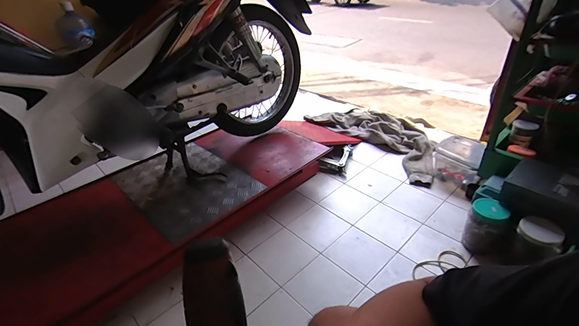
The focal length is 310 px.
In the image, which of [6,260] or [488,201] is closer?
[6,260]

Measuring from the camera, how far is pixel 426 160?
1.616 m

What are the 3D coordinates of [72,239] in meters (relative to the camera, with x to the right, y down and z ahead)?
(-0.727, 0.255, 1.036)

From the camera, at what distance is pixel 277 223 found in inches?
49.87

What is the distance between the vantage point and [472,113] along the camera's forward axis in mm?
2142

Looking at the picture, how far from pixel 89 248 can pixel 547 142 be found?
5.968 ft

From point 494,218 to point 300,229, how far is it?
2.228 feet

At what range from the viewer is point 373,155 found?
1.643 meters

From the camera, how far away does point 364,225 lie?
4.051 feet

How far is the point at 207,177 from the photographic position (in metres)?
1.232

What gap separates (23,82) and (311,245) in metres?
1.000

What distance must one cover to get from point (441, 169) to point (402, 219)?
37.5 centimetres

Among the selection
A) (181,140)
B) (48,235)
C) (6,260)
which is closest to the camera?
(6,260)

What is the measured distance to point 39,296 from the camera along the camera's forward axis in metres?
0.903

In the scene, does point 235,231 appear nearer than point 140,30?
No

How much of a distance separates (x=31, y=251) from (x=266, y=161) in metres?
0.850

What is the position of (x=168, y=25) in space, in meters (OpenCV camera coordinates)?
(-0.379, -0.429, 0.967)

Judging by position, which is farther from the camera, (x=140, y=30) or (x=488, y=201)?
(x=488, y=201)

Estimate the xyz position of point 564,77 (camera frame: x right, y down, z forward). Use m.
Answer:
(1.051, -0.328, 1.183)

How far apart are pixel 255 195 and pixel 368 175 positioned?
0.630 metres

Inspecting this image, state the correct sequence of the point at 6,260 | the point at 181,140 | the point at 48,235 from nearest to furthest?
the point at 6,260
the point at 48,235
the point at 181,140

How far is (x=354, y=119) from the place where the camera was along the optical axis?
1.923 metres

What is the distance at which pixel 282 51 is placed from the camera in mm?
1462
